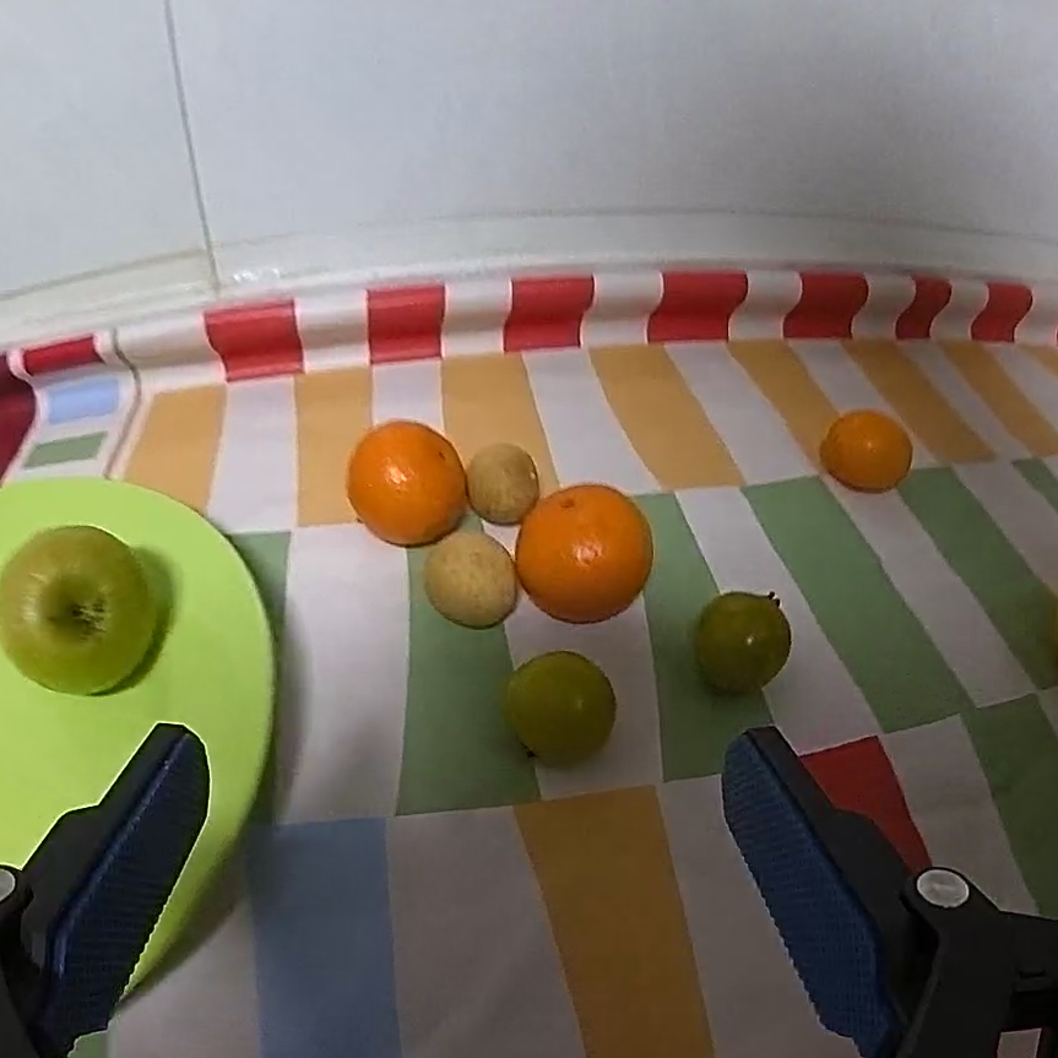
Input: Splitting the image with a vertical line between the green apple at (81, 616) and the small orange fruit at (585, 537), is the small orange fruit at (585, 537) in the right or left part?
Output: right
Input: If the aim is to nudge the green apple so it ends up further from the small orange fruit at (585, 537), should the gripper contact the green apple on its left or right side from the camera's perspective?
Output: right
